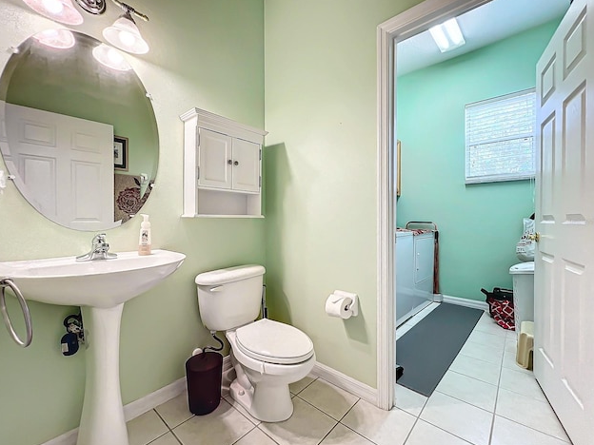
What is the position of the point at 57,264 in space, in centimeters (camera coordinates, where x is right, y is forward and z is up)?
(-96, 103, -17)

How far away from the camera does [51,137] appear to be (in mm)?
1115

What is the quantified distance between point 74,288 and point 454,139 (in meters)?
3.56

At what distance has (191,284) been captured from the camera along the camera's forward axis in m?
1.55

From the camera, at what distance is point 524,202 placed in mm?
2570

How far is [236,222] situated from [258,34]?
56.0 inches

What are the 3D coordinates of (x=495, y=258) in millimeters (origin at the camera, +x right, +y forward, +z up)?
(2128, 2727, -383)

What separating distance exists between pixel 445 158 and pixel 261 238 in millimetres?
2490

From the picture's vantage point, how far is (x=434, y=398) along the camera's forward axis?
4.74ft

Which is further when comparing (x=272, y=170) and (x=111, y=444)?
(x=272, y=170)

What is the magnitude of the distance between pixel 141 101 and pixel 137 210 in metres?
0.58

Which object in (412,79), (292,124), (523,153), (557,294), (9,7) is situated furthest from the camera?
(412,79)

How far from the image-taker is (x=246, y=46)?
1.83m

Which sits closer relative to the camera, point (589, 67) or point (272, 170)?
point (589, 67)

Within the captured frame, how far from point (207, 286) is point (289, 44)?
172cm

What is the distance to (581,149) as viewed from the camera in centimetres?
108

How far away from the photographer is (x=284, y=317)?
187cm

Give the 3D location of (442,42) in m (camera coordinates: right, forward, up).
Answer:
(1.45, 2.54, 1.81)

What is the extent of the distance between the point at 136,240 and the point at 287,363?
98 centimetres

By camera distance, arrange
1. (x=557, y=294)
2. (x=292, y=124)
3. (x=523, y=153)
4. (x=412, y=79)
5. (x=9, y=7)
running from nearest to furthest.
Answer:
1. (x=9, y=7)
2. (x=557, y=294)
3. (x=292, y=124)
4. (x=523, y=153)
5. (x=412, y=79)

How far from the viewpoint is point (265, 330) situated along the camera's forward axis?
4.67 ft

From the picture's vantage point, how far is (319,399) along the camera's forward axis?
1.47 meters

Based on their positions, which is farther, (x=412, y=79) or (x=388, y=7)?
(x=412, y=79)
